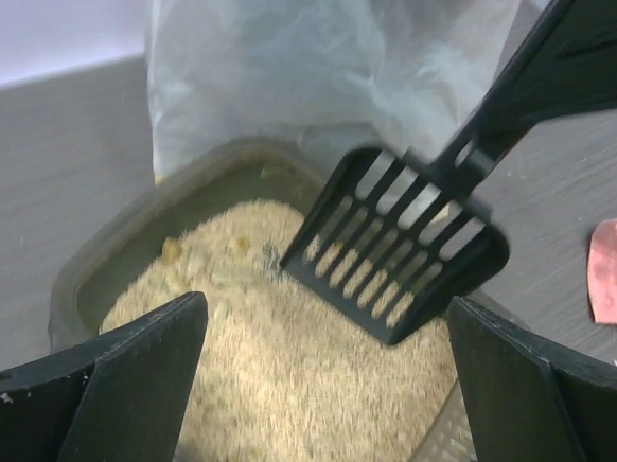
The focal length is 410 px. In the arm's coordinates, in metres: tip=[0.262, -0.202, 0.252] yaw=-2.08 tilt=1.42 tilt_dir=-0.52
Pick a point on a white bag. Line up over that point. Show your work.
White bag: pixel (330, 76)
Going straight down, the gripper lands at: (296, 411)
Offset right in the image ≈ 0.004 m
Offset up in the image ≈ 0.186 m
Image right, in the arm's axes = (cos(yaw), sin(yaw)) = (cos(-2.08), sin(-2.08)) = (-0.487, -0.873)
Image up, in the arm's axes = (-sin(yaw), cos(yaw)) = (0.873, -0.487)
Move = offset right × image right + offset up × image up = 0.004 × (-0.487, -0.873) + 0.186 × (0.873, -0.487) = (0.160, -0.094) m
New position = tip + move = (0.262, -0.202) + (0.160, -0.094) = (0.422, -0.296) m
Length of the move = √(0.160² + (-0.094)²) = 0.186 m
Lined up to begin with (within 0.02 m)? 0.186 ≥ 0.02, so no
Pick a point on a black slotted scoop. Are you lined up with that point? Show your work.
Black slotted scoop: pixel (391, 272)
Going straight down, the gripper lands at: (296, 411)
Offset right in the image ≈ 0.046 m
Offset up in the image ≈ 0.055 m
Image right, in the arm's axes = (cos(yaw), sin(yaw)) = (cos(-2.08), sin(-2.08)) = (-0.487, -0.873)
Image up, in the arm's axes = (-sin(yaw), cos(yaw)) = (0.873, -0.487)
Move = offset right × image right + offset up × image up = 0.046 × (-0.487, -0.873) + 0.055 × (0.873, -0.487) = (0.026, -0.067) m
New position = tip + move = (0.262, -0.202) + (0.026, -0.067) = (0.288, -0.269) m
Length of the move = √(0.026² + (-0.067)²) = 0.072 m
Lined up (within 0.02 m)? 0.072 ≥ 0.02, so no
